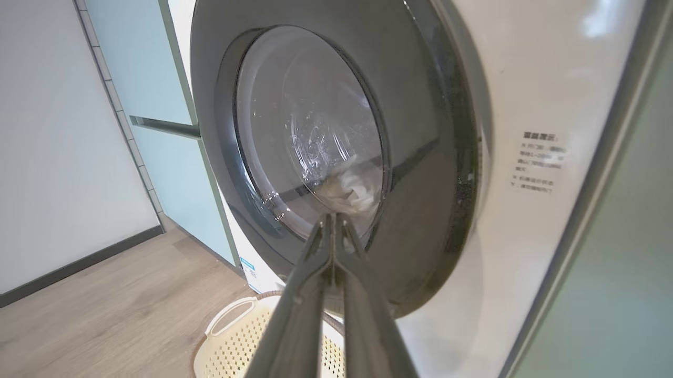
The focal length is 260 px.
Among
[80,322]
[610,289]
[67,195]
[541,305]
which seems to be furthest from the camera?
[67,195]

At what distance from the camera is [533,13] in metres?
0.151

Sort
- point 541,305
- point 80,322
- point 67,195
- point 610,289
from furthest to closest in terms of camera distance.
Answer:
point 67,195 → point 80,322 → point 541,305 → point 610,289

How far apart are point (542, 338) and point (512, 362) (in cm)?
5.5

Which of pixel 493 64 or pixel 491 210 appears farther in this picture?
pixel 491 210

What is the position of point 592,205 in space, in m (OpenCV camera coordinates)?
(0.188, 0.012, 0.178)

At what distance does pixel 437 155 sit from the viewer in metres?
0.187

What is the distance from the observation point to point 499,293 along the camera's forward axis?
0.808ft

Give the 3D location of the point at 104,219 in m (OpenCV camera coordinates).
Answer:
(-0.927, 0.123, 1.013)

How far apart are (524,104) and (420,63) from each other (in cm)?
7.9

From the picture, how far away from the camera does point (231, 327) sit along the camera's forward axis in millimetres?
556

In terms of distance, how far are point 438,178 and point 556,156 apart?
8.3cm

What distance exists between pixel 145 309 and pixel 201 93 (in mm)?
799

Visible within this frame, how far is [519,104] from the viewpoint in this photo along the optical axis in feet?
0.575

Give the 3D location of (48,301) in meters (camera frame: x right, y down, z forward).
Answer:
(-0.875, 0.348, 0.740)

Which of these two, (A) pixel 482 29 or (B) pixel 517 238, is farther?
(B) pixel 517 238

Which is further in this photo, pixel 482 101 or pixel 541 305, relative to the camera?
pixel 541 305

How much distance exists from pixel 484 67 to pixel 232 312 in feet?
1.991

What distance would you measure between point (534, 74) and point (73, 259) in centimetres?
139.1

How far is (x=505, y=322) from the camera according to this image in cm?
25.6

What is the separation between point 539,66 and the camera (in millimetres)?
161

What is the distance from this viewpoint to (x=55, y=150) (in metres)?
0.815

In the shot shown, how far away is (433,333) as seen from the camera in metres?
0.314
